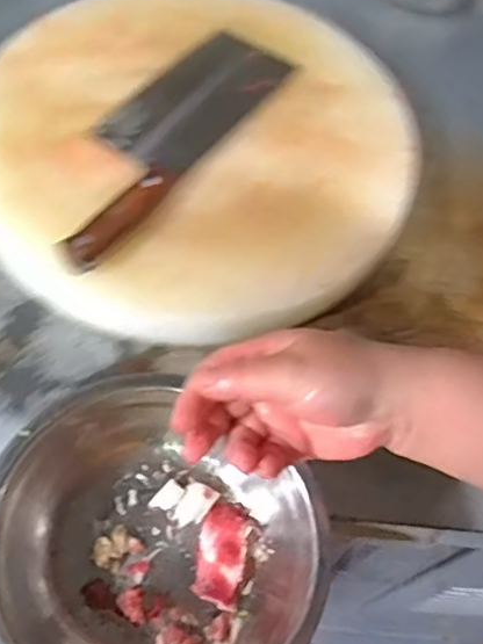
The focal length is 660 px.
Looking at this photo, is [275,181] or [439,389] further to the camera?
[275,181]

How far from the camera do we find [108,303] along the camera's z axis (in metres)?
0.565

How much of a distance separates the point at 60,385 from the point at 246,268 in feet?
0.606

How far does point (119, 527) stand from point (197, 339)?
19.7cm

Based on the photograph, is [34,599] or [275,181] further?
[275,181]

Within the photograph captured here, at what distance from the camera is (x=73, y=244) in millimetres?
535

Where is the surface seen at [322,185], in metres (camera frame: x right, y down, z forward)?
(0.074, -0.124, 0.620)

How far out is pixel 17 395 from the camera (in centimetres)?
54.4

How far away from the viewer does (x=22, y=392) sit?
54.5 cm

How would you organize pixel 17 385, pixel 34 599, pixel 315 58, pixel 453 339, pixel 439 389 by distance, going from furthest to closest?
pixel 315 58 > pixel 453 339 > pixel 17 385 > pixel 34 599 > pixel 439 389

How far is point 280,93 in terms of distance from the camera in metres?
0.684

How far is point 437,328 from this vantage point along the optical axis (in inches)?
24.05

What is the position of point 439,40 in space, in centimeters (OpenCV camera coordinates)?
(23.8, -33.6, 82.7)

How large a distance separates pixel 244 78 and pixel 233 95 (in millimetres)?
25

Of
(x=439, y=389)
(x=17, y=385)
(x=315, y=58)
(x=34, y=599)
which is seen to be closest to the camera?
(x=439, y=389)

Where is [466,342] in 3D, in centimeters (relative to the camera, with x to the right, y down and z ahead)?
(20.8, 2.1, 61.0)

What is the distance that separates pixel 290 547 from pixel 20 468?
18.9 centimetres

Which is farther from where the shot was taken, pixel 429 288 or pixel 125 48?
pixel 125 48

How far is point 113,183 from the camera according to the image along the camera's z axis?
589 millimetres

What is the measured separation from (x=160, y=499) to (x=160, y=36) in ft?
1.662

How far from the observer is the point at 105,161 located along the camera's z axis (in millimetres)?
605

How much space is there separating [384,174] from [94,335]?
0.309 m

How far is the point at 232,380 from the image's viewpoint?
0.333 m
